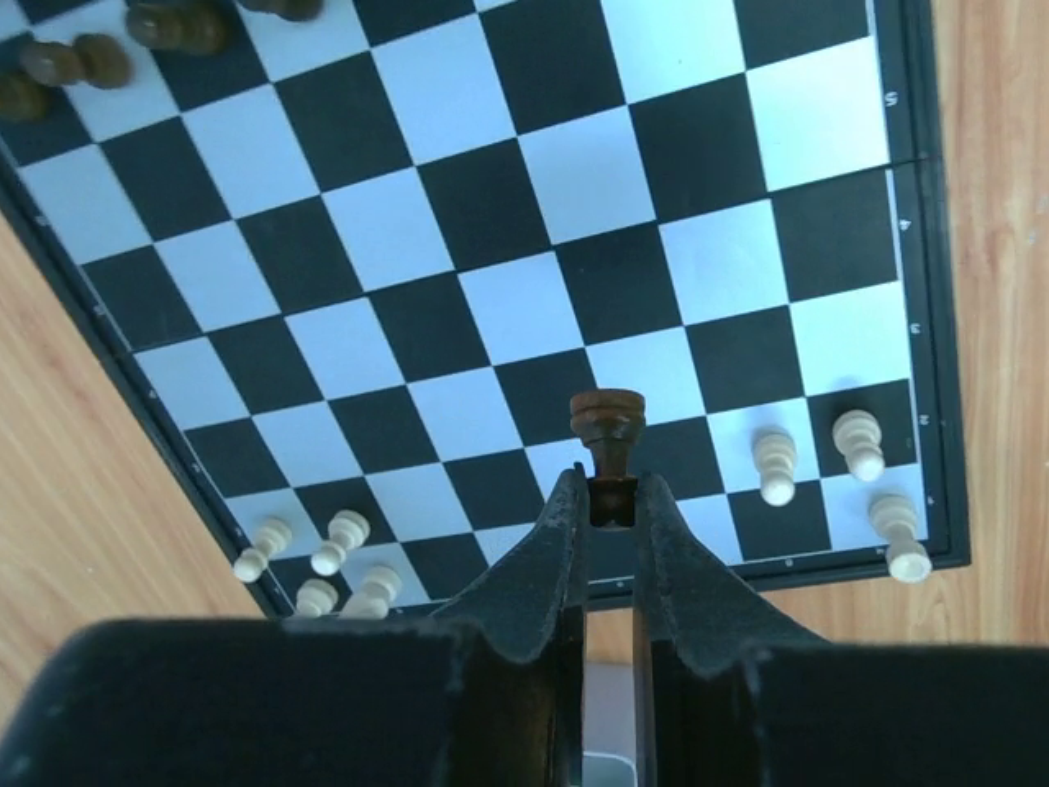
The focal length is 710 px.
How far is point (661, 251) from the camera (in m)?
0.23
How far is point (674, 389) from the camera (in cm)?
25.4
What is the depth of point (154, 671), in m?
0.03
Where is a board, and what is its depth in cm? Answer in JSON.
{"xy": [418, 217], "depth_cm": 23.5}
